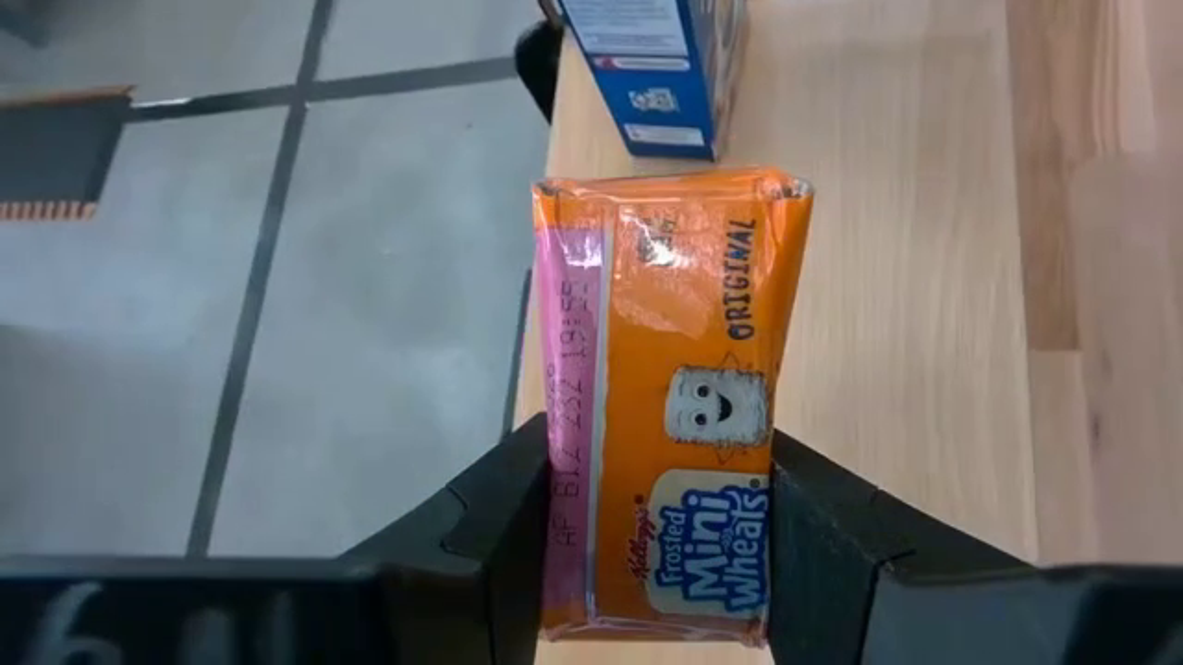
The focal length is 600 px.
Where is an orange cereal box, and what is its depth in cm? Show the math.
Location: (668, 268)
Endpoints: (548, 406), (771, 406)
Apparent span = 771 - 548 = 223 px
True span: about 3.2 cm
Depth = focal length * true span / apparent span = 600 * 3.2 / 223 = 8.6 cm
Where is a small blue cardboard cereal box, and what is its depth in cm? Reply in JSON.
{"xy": [662, 45], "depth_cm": 19.5}
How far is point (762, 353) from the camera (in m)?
0.083
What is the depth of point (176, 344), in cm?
175.4
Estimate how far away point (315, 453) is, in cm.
150.9
